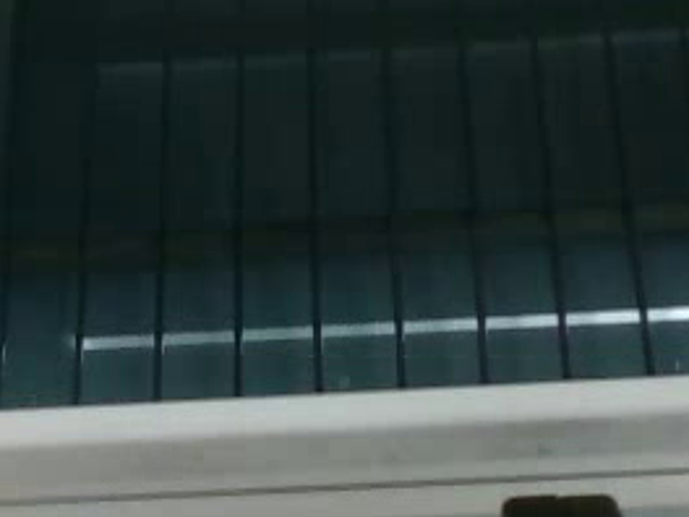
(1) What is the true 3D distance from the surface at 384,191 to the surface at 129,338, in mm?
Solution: 95 millimeters
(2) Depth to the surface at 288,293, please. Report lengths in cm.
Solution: 49.6 centimeters
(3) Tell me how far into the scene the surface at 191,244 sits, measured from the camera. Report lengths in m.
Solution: 0.505 meters
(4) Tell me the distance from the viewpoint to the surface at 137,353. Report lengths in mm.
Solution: 487 millimeters
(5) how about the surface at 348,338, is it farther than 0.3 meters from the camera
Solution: Yes
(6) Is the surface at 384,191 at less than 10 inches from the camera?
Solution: No
